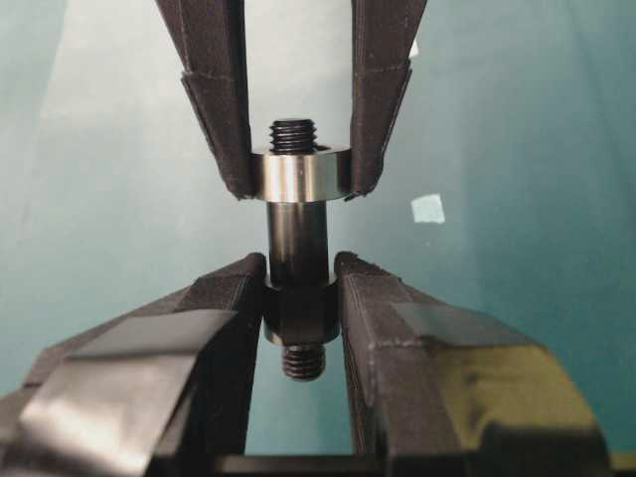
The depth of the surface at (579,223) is 0.198m.
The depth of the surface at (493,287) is 0.201m.
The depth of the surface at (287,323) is 0.155m.
